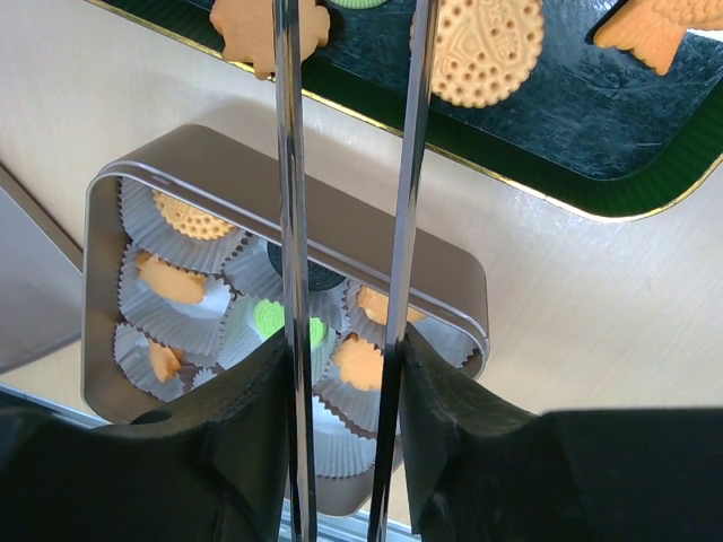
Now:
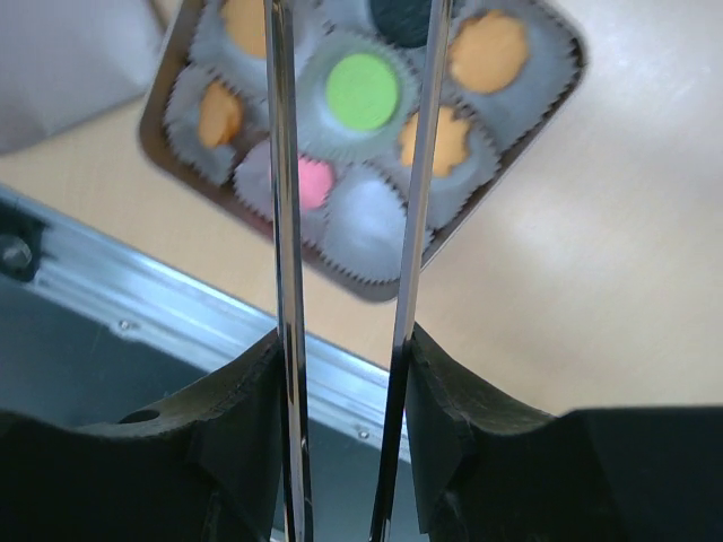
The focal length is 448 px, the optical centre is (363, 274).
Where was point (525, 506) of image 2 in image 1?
on the gripper
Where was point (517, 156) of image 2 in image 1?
hidden
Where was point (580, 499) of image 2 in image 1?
on the gripper
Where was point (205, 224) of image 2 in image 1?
hidden
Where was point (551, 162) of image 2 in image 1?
[496, 367]
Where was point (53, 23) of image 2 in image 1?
[13, 278]
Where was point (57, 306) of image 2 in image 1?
hidden
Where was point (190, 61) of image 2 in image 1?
[123, 318]
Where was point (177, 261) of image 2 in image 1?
hidden
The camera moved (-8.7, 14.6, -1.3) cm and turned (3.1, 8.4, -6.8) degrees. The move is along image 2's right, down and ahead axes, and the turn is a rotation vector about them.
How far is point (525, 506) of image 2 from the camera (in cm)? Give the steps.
Match in image 1: it moves with the camera, so can't triangulate
Estimated depth: about 4.2 cm
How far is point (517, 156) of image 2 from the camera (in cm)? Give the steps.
Match in image 1: hidden, so can't triangulate
Estimated depth: about 23.9 cm
